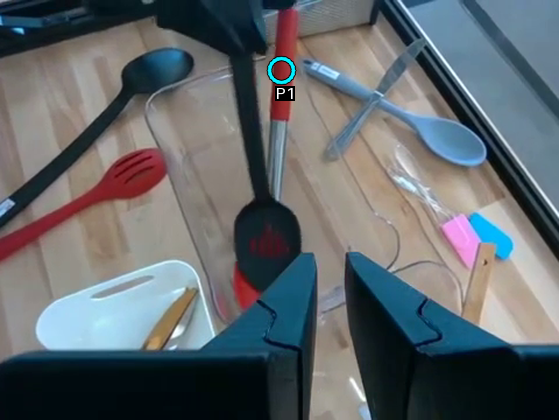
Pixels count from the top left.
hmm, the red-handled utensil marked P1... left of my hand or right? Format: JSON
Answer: {"result": "left"}
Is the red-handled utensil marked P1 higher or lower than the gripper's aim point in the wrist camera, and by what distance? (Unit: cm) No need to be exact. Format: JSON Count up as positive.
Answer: {"up_cm": 5}
